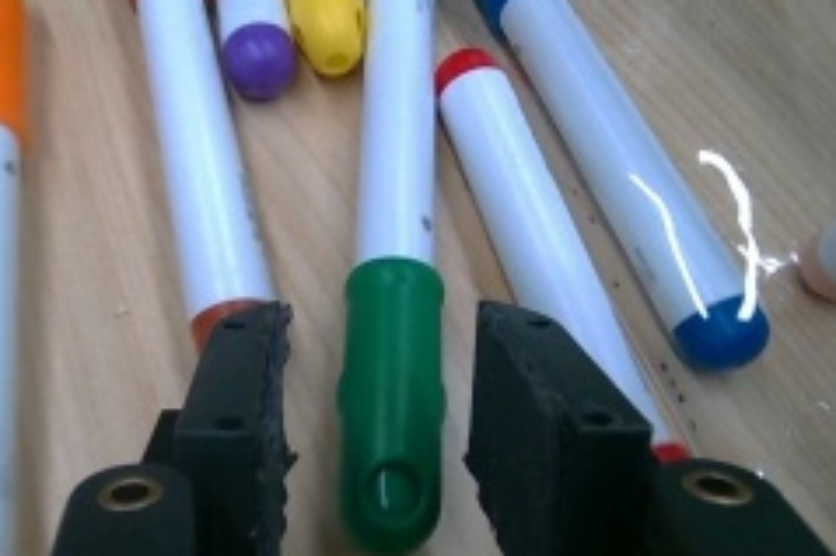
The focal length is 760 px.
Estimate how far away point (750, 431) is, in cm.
13.3
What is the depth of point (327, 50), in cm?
15.7
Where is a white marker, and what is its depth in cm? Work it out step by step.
Location: (512, 180)
Opposite edges: (513, 281), (585, 246)
Apparent size = sqrt((585 - 513)**2 + (281 - 246)**2) = 80 px
Physical size ~ 1.4 cm
Depth = focal length * physical size / apparent size = 760 * 1.4 / 80 = 13.3 cm
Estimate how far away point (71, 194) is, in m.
0.15
